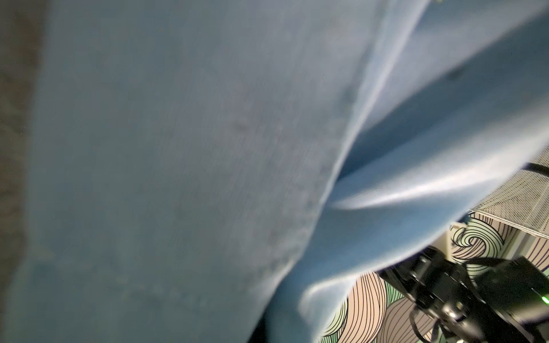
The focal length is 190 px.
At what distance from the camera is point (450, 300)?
0.747 ft

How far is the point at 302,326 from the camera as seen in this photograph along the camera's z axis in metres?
0.071

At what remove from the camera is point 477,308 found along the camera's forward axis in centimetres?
23.8

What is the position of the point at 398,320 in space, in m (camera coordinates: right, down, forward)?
(0.419, 0.444, 0.629)

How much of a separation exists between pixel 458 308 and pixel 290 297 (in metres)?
0.289

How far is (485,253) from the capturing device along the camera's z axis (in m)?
0.546

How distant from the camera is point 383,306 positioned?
65.2cm

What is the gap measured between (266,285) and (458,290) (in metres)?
0.294

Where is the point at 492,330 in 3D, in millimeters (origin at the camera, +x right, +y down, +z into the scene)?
(274, 178, 236)

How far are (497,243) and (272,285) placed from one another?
0.796 m

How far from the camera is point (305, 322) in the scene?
0.238 feet

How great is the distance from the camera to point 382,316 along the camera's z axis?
0.650 m

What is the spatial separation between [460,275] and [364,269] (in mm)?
272

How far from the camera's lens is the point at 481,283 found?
0.248 meters

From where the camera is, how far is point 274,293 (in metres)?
0.077

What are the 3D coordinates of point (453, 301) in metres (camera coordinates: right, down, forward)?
(0.220, 0.141, 0.230)
